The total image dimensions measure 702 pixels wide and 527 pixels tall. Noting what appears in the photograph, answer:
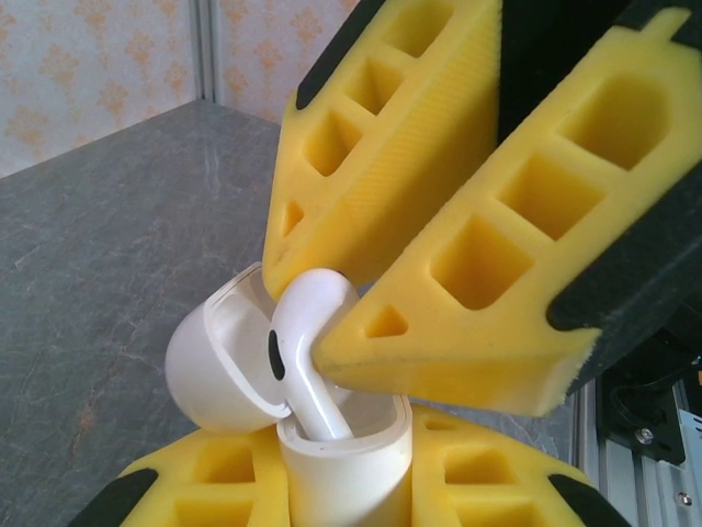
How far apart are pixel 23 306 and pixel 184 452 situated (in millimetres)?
429

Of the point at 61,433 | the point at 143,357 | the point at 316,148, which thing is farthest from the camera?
the point at 143,357

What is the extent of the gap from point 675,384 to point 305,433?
0.52 metres

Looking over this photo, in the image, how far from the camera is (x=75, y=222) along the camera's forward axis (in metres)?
0.49

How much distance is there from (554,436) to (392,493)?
0.38m

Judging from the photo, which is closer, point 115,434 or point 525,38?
point 525,38

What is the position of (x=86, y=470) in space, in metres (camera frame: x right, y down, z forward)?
(-0.182, 0.144, 0.300)

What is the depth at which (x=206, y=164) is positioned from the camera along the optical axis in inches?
24.97

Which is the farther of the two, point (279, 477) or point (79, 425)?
point (79, 425)

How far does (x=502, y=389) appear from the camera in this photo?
5.9 cm

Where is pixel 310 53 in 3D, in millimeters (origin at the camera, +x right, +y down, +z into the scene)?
(-59, -360, 733)

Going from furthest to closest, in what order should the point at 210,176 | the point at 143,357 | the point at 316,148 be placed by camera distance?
the point at 210,176 → the point at 143,357 → the point at 316,148

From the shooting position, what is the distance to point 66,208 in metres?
0.51

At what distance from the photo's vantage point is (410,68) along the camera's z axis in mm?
70

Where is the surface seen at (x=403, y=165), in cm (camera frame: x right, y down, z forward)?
(1.0, -1.7, 7.5)

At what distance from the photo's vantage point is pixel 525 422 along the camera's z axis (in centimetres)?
38.2

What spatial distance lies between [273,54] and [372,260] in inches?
30.77

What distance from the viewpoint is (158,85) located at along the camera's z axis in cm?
74.9

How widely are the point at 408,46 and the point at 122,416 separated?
0.35 meters

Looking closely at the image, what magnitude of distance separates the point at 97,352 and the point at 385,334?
385mm

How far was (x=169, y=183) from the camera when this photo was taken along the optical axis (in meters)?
0.58

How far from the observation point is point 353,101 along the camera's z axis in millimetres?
78

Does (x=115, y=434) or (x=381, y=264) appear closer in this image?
(x=381, y=264)
